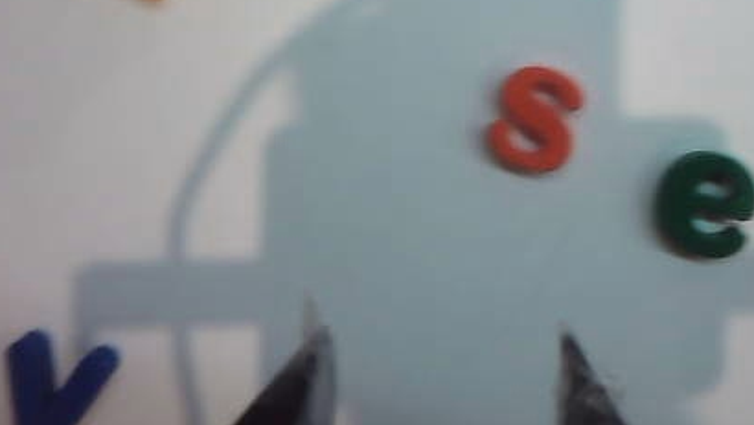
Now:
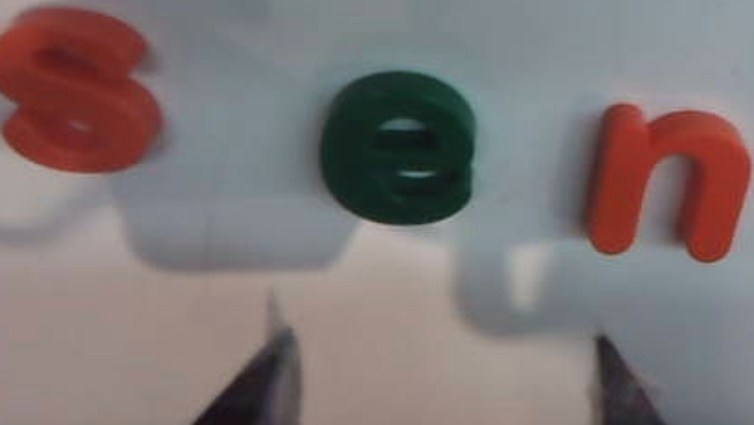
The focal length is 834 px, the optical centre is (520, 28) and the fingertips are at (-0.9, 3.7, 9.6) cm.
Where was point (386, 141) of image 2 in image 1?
[699, 199]
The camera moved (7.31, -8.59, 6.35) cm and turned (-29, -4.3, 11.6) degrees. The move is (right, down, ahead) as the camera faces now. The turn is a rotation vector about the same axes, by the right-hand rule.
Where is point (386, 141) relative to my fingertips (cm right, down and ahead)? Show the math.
Match in image 1: (699, 199)
Lens distortion: small
Corrected for the turn = (699, 199) rotated by (29, 4.3, -11.6) degrees = (763, -282)
Shift in y = -282 - 141 = -423 px
Pixels from centre = -282 - 28 = -310 px
Depth = (focal length * move down - pixels from centre * move ahead) / shift = (834 * (-8.59) - (-310) * 6.35) / (-423) = (-7164.06 - (-1968.5)) / (-423) = -5195.56 / (-423) = 12.3 cm
Right of the camera = (x - centre x) * depth / focal length = (386 - 520) * 12.3 / 834 = -2.0 cm
Down from the camera = (y - centre y) * depth / focal length = (141 - 28) * 12.3 / 834 = 1.7 cm
From the fingertips = (right, down, depth) - fingertips = (-2.0, 1.7, 12.3) - (-0.9, 3.7, 9.6) = (-1.1, -2.0, 2.7) cm
Would closing now pinch that exact spot? no
